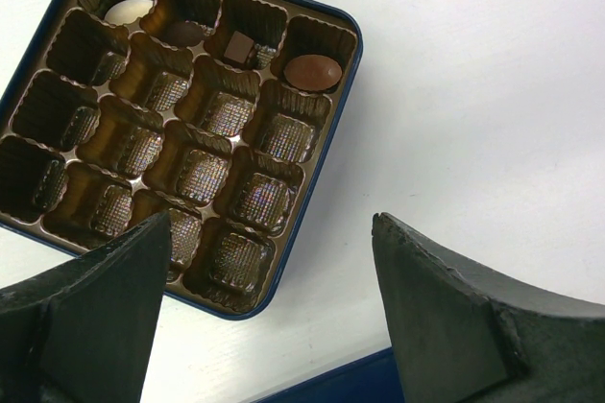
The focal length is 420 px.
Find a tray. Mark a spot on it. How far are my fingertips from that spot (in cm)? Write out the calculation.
Where the fingertips would meet: pixel (270, 221), depth ≈ 15.0 cm
Tray: pixel (145, 127), depth ≈ 27.7 cm
Ahead = object depth - fingertip depth = 27.7 - 15.0 = 12.7 cm
Right of the fingertips ≈ -8.5 cm
Down from the fingertips ≈ -4.8 cm
Distance = √(ahead² + right² + down²) = √(12.7² + (-8.5)² + (-4.8)²) = 16.0 cm
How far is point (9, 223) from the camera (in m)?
0.227
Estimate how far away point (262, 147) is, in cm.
27.7
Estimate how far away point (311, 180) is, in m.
0.221
